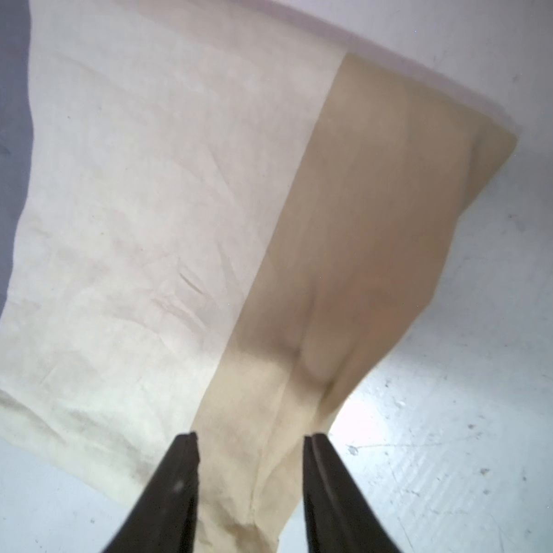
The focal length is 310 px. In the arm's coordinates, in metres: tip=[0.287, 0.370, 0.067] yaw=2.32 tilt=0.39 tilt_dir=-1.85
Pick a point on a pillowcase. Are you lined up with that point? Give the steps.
Pillowcase: at (164, 215)
Where the gripper would land: (287, 375)
Gap right in the picture ~ -0.056 m
Gap up in the picture ~ 0.070 m
Picture right, in the arm's axes = (cos(yaw), sin(yaw)) = (cos(2.32), sin(2.32)) = (-0.681, 0.732)
Picture up, in the arm's axes = (-sin(yaw), cos(yaw)) = (-0.732, -0.681)
Move = gap right * picture right + gap up * picture up = -0.056 * (-0.681, 0.732) + 0.070 * (-0.732, -0.681) = (-0.013, -0.089) m
New position = tip + move = (0.287, 0.370) + (-0.013, -0.089) = (0.274, 0.281) m
Distance to move = sqrt((-0.013)**2 + (-0.089)**2) = 0.090 m
Lined up (within 0.02 m)? 0.090 >= 0.02, so no
